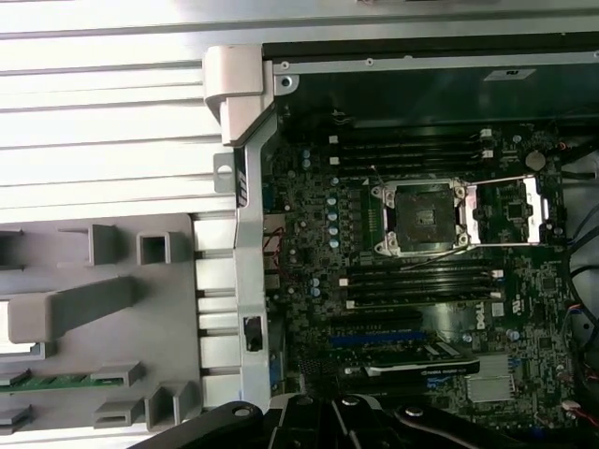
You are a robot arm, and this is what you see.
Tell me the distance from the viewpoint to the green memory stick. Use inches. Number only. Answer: 13.9
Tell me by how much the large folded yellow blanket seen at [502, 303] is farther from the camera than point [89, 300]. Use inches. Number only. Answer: Not in frame
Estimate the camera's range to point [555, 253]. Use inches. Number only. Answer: 14.5
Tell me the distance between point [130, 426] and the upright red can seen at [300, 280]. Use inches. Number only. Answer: Can't see any upright red can
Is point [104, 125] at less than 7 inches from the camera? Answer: No
